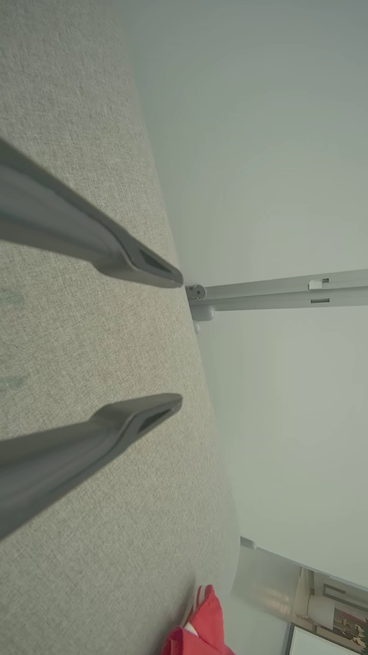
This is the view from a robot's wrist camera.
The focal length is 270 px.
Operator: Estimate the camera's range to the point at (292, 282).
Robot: 540mm.
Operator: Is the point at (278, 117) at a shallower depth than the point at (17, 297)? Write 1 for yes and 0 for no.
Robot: 0
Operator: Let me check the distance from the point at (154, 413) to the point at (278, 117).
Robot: 542mm.
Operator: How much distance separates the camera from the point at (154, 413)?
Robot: 90mm.
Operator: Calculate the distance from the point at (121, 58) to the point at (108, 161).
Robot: 115mm.
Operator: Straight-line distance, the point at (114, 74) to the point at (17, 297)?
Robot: 221mm.
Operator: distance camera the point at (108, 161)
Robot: 218mm.
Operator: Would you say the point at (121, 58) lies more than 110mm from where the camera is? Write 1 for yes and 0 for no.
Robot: 1
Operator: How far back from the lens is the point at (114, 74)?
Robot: 229mm.
